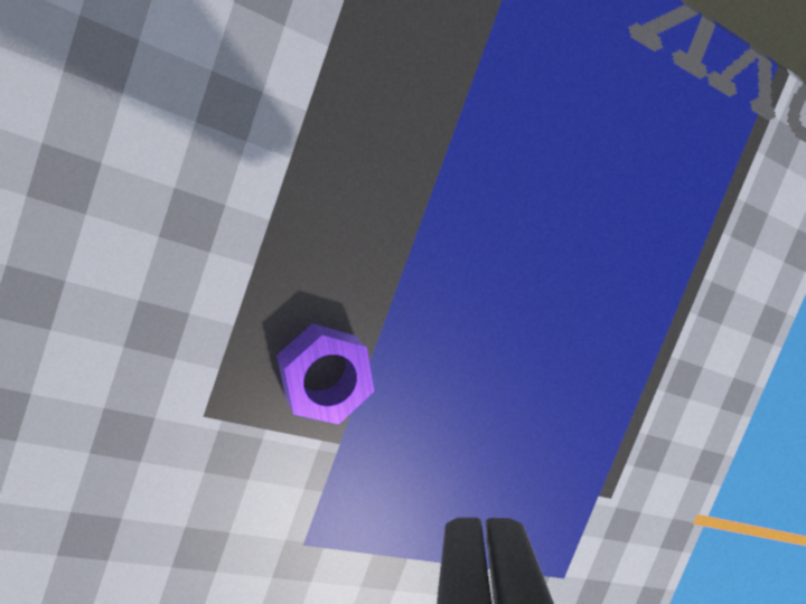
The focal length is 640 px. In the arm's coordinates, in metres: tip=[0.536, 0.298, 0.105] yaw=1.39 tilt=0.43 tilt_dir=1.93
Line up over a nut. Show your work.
Nut: at (340, 392)
Where the gripper would land: (360, 379)
Gap right in the picture ≈ -0.006 m
Gap up in the picture ≈ 0.000 m
Picture right, in the arm's axes = (cos(yaw), sin(yaw)) = (cos(1.39), sin(1.39)) = (0.180, 0.984)
Picture up, in the arm's axes = (-sin(yaw), cos(yaw)) = (-0.984, 0.180)
Move = gap right · picture right + gap up · picture up = -0.006 · (0.180, 0.984) + 0.000 · (-0.984, 0.180) = (-0.001, -0.006) m
Goal = tip + move = (0.536, 0.298) + (-0.001, -0.006) = (0.535, 0.292) m
Distance to move = √((-0.001)² + (-0.006)²) = 0.006 m
Lined up to begin with (within 0.02 m)? 0.006 < 0.02, so yes
